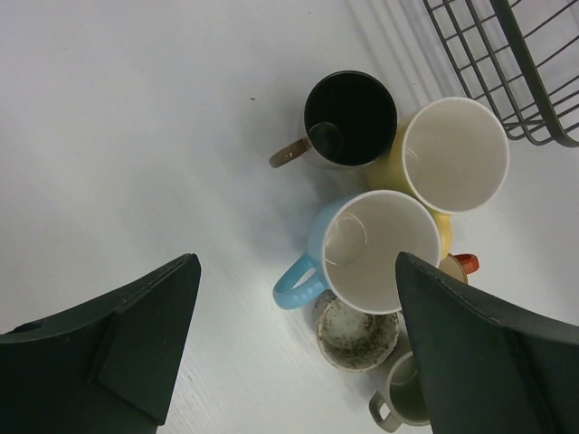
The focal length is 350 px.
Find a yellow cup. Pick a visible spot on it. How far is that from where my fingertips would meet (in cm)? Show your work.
Where the fingertips would meet: pixel (296, 263), depth ≈ 14.9 cm
Yellow cup: pixel (447, 160), depth ≈ 28.7 cm
Forward = object depth − fingertip depth = 28.7 − 14.9 = 13.8 cm
Right of the fingertips ≈ 12.4 cm
Down from the fingertips ≈ -6.6 cm
Total distance = √(forward² + right² + down²) = √(13.8² + 12.4² + (-6.6)²) = 19.7 cm
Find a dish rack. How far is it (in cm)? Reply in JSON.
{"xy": [536, 74], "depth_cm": 23.3}
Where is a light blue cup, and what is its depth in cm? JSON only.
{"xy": [358, 234], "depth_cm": 32.9}
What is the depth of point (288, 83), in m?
0.321
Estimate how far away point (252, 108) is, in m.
0.317
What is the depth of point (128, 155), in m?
0.303
